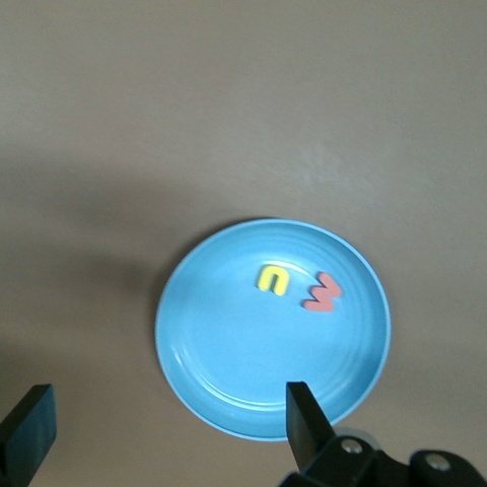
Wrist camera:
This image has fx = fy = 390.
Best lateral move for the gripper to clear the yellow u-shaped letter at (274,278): left.
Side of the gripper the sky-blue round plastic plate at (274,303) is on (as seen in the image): right
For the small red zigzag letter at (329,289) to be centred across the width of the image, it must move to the left.
